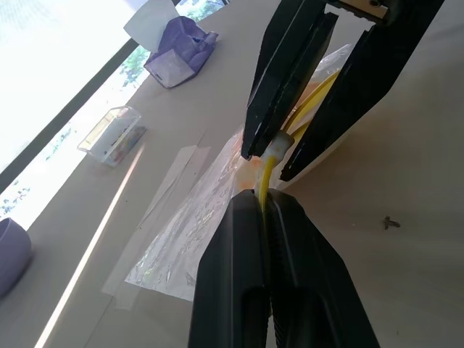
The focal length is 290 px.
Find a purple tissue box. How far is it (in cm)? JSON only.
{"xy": [185, 47], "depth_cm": 47.7}
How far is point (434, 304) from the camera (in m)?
0.116
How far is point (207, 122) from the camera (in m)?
0.361
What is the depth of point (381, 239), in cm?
14.4
